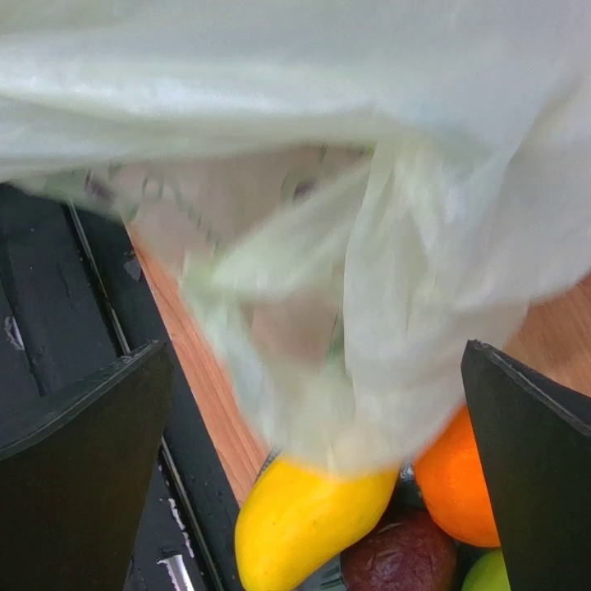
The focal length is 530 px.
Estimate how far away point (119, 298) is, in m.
0.38
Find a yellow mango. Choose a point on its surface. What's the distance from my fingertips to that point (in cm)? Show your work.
Where the fingertips would meet: pixel (315, 355), depth ≈ 14.9 cm
Yellow mango: pixel (311, 511), depth ≈ 27.4 cm
Forward = object depth - fingertip depth = 27.4 - 14.9 = 12.5 cm
Right of the fingertips ≈ -0.2 cm
Down from the fingertips ≈ 9.6 cm
Distance = √(forward² + right² + down²) = √(12.5² + (-0.2)² + 9.6²) = 15.8 cm
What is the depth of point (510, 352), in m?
0.34
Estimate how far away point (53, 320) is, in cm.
38.1
